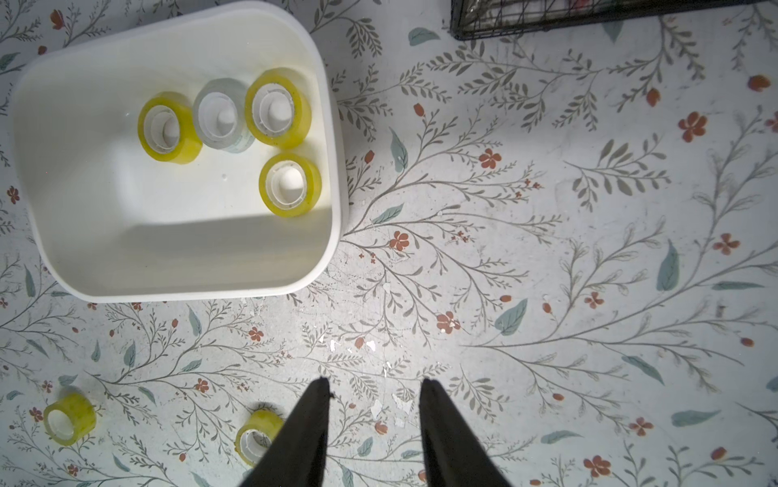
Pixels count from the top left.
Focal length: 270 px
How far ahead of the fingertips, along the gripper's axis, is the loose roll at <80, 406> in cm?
13.2

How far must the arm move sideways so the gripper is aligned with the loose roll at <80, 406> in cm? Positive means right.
-34.0

